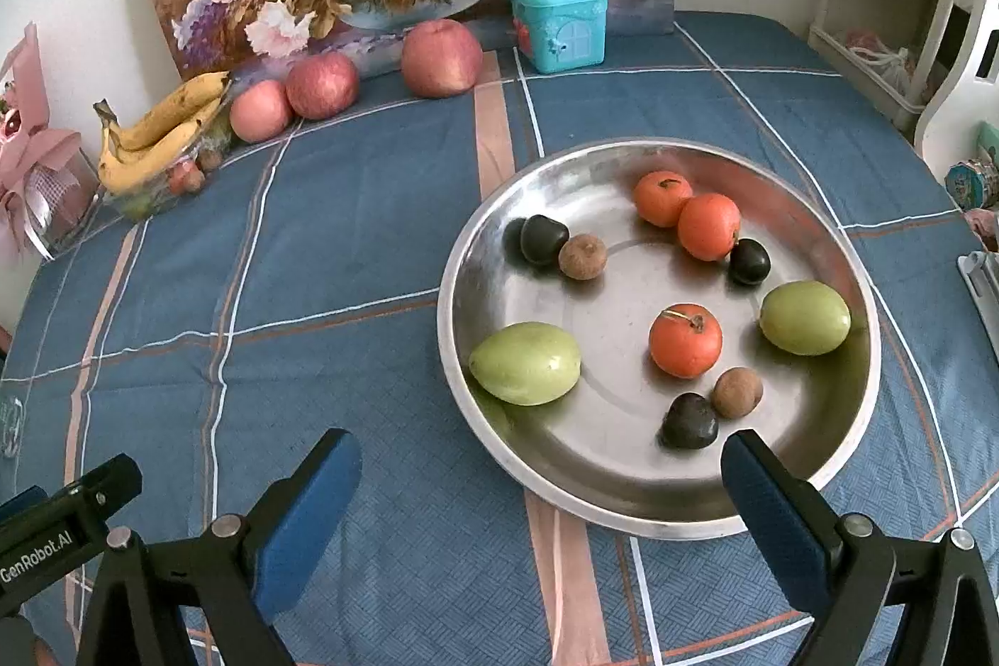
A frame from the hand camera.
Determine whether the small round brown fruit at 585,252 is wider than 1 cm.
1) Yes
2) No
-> 1
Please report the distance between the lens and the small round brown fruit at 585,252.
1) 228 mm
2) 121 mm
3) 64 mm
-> 1
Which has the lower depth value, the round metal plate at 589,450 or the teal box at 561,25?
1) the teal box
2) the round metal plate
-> 2
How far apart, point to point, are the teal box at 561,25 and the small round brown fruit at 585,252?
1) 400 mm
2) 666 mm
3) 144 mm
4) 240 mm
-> 4
